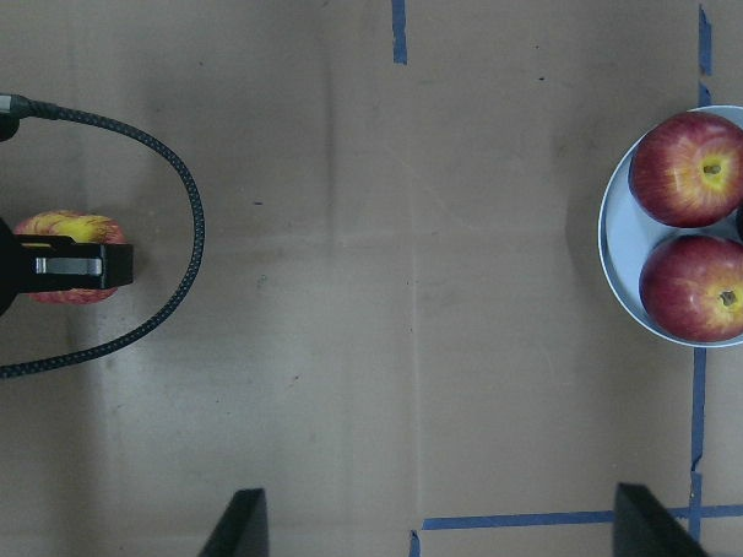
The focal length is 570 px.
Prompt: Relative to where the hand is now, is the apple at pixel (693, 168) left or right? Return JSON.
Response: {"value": "right"}

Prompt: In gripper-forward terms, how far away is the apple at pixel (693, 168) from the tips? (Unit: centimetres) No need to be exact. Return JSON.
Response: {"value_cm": 22}

